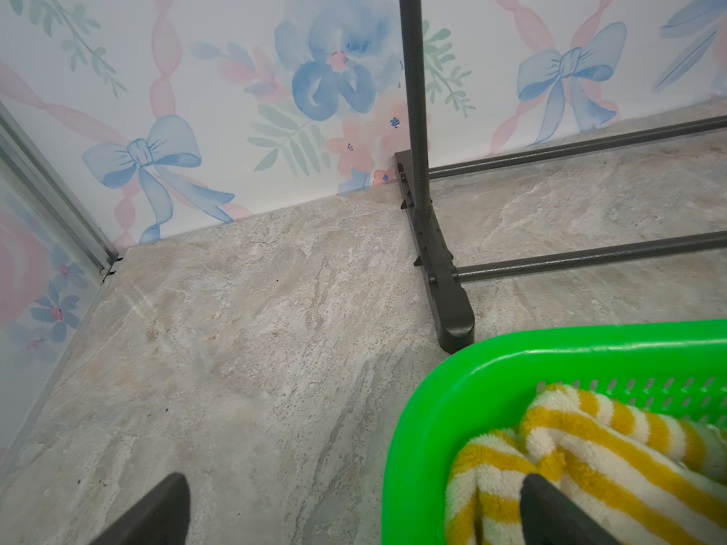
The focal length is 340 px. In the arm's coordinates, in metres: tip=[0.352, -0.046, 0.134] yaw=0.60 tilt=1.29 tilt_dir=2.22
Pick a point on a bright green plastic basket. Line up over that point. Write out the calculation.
Bright green plastic basket: pixel (696, 370)
Going straight down, the gripper lands at: (376, 518)
Offset right in the image ≈ 0.131 m
Offset up in the image ≈ 0.044 m
Image right, in the arm's axes = (cos(yaw), sin(yaw)) = (cos(0.60), sin(0.60)) = (0.825, 0.565)
Image up, in the arm's axes = (-sin(yaw), cos(yaw)) = (-0.565, 0.825)
Move = offset right × image right + offset up × image up = 0.131 × (0.825, 0.565) + 0.044 × (-0.565, 0.825) = (0.083, 0.110) m
Target = tip + move = (0.352, -0.046) + (0.083, 0.110) = (0.435, 0.064) m
Length of the move = √(0.083² + 0.110²) = 0.138 m
Lined up to begin with (within 0.02 m)? 0.138 ≥ 0.02, so no
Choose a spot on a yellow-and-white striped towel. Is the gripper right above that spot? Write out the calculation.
Yellow-and-white striped towel: pixel (643, 468)
Going straight down, the gripper lands at: (376, 518)
Offset right in the image ≈ 0.096 m
Offset up in the image ≈ 0.013 m
Image right, in the arm's axes = (cos(yaw), sin(yaw)) = (cos(0.60), sin(0.60)) = (0.825, 0.565)
Image up, in the arm's axes = (-sin(yaw), cos(yaw)) = (-0.565, 0.825)
Move = offset right × image right + offset up × image up = 0.096 × (0.825, 0.565) + 0.013 × (-0.565, 0.825) = (0.072, 0.065) m
Target = tip + move = (0.352, -0.046) + (0.072, 0.065) = (0.424, 0.019) m
Length of the move = √(0.072² + 0.065²) = 0.097 m
Lined up (within 0.02 m)? 0.097 ≥ 0.02, so no
